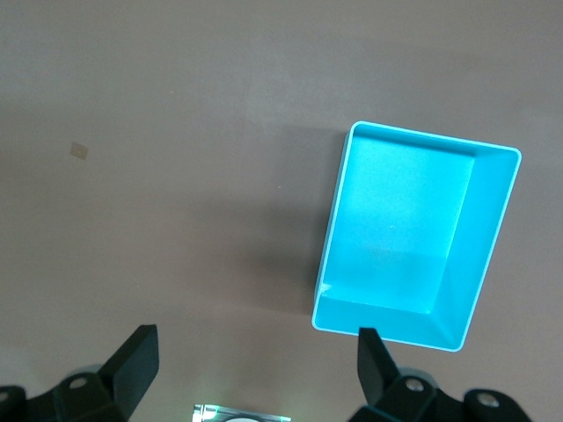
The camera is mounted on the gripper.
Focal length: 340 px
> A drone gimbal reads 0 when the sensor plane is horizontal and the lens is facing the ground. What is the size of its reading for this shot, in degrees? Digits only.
12
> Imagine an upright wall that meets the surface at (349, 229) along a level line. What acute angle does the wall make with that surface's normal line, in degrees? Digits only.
0
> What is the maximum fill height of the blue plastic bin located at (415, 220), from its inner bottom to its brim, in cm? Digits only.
9.6
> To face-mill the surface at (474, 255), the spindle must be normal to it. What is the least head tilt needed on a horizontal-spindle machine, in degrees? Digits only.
2
